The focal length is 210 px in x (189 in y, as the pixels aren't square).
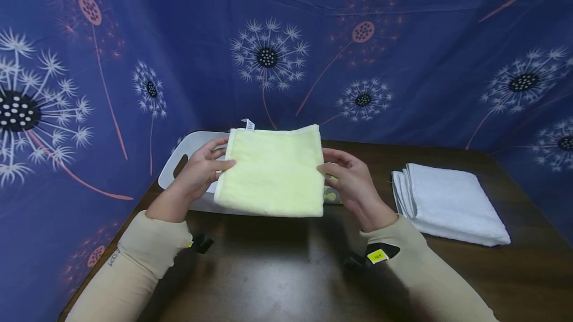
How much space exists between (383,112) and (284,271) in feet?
1.723

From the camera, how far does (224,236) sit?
0.458m

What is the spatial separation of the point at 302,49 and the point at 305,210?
392 mm

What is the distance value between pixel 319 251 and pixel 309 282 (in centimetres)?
6.5

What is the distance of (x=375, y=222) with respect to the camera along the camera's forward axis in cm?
29.5

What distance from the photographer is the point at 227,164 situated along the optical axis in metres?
0.339

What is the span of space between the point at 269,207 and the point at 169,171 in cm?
25.2

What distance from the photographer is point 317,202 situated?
0.323 metres

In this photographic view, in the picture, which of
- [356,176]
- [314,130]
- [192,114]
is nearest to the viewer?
[356,176]

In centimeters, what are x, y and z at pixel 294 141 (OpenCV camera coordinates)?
(2.5, -4.1, 38.4)

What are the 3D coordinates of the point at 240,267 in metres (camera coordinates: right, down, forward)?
(-0.080, 0.233, 0.411)

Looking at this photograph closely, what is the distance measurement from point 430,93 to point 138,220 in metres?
0.685

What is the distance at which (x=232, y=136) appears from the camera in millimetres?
370

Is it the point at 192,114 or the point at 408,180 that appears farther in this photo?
the point at 192,114

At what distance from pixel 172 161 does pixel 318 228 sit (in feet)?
1.207

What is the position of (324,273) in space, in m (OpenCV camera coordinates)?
(0.084, 0.246, 0.409)

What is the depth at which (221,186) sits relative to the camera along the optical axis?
12.85 inches

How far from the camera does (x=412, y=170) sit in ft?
1.871

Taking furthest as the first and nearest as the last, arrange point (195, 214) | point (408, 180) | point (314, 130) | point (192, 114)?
point (192, 114) → point (408, 180) → point (195, 214) → point (314, 130)

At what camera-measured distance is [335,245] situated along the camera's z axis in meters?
0.441

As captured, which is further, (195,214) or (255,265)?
(195,214)

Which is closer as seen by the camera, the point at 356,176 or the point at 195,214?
the point at 356,176

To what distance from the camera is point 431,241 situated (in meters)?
0.485
